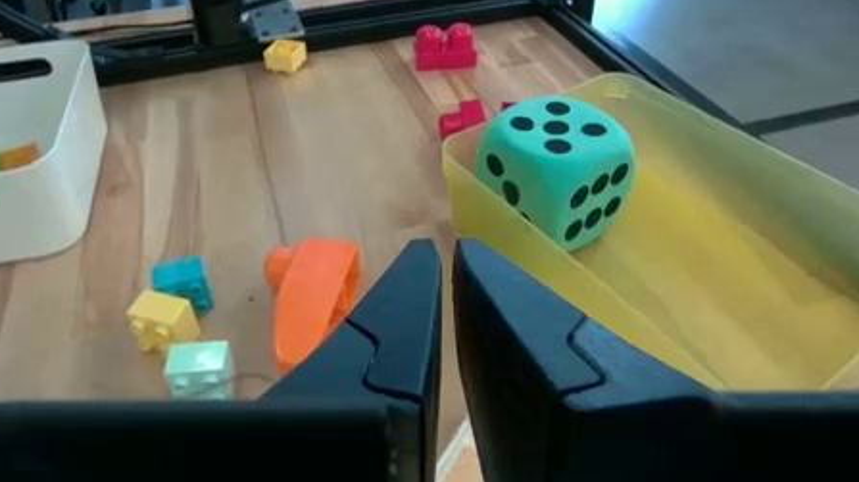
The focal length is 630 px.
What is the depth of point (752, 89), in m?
2.216
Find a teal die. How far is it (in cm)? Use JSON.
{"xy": [556, 152], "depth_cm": 38.9}
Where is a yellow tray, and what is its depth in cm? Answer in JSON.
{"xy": [756, 273], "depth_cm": 41.5}
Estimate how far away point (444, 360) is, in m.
0.369
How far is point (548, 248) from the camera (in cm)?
35.1
